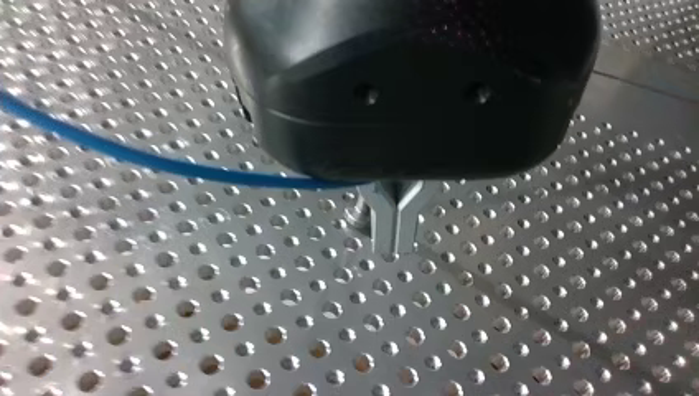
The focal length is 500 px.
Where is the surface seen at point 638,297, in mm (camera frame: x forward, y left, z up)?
(266, -151, -47)

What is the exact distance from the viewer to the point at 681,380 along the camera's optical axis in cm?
23.8

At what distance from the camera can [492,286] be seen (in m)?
0.25

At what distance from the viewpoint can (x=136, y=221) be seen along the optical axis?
0.24 meters

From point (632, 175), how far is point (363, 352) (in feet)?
0.75

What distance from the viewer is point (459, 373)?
0.22 m

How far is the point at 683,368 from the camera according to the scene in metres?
0.24

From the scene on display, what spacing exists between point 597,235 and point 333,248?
0.513 ft

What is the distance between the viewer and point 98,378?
0.19 m

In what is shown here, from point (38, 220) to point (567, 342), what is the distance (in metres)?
0.26

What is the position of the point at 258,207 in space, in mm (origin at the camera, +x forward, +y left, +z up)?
(260, 50, 1)

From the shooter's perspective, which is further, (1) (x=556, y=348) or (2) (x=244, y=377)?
(1) (x=556, y=348)

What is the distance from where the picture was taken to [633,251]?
11.33 inches

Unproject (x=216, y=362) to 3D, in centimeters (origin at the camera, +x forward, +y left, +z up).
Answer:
(20.6, 5.6, -6.3)

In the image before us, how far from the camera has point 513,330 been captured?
0.24 metres

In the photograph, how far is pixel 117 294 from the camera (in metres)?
0.22

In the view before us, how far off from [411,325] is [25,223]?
7.22 inches

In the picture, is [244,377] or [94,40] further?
[94,40]

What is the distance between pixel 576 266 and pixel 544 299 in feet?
0.11

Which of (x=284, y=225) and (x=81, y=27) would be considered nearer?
(x=284, y=225)

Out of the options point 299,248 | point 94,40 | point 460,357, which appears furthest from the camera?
point 94,40

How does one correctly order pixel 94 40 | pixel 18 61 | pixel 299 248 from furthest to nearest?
pixel 94 40, pixel 18 61, pixel 299 248

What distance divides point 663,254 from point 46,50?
1.274 ft
